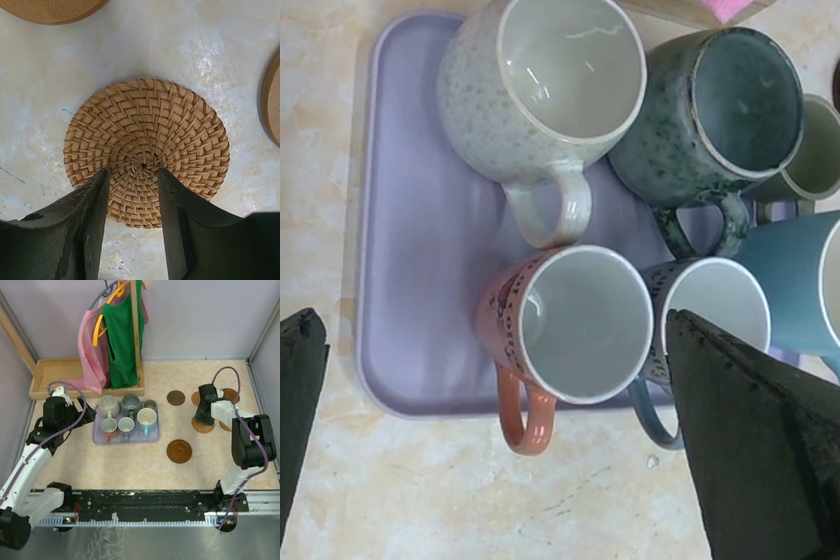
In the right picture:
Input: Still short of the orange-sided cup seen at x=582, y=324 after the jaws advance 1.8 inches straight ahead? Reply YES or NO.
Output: YES
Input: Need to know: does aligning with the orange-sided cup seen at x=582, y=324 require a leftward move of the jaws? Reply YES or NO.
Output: NO
